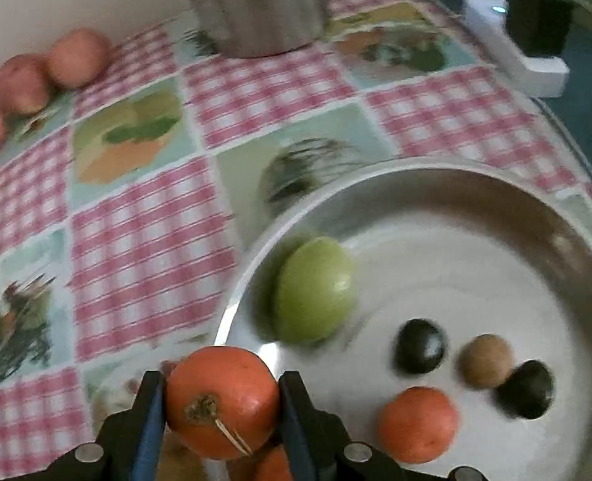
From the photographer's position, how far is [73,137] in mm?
310

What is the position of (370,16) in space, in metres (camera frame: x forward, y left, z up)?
(0.322, -0.083, 0.219)

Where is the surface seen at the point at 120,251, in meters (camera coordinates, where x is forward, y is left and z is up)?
(0.243, 0.121, -0.006)

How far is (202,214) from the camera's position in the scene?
0.245 meters

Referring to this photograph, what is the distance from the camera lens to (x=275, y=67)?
303mm

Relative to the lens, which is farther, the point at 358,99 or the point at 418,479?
the point at 358,99

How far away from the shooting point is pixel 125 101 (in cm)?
31.9

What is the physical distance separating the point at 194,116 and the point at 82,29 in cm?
20.2

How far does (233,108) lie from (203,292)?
152mm

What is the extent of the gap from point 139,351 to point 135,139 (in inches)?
7.07

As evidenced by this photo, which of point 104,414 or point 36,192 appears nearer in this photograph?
point 104,414

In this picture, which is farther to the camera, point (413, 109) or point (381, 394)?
point (413, 109)

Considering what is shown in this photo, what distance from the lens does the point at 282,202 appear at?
240mm

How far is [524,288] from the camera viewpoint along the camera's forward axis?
19.0cm

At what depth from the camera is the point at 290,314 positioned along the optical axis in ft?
0.587

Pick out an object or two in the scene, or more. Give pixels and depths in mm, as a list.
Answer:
- orange persimmon (220, 401): 97 mm

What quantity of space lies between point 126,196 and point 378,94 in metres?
0.206

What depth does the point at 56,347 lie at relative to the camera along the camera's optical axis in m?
0.218
